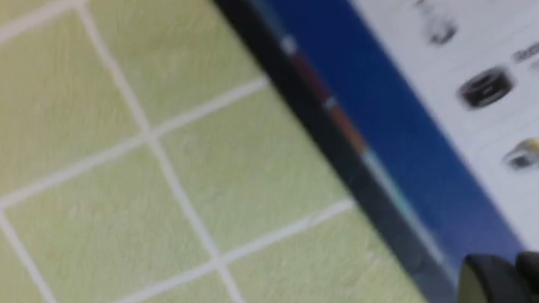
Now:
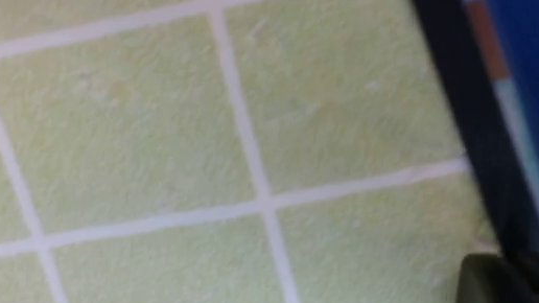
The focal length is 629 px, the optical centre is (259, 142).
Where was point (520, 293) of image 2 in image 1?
on the gripper
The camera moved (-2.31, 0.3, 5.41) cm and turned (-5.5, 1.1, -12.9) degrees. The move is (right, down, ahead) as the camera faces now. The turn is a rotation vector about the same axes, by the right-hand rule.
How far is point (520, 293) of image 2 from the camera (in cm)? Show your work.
Same point in image 1: it moves with the camera, so can't triangulate
Depth by eye ≈ 9.3 cm
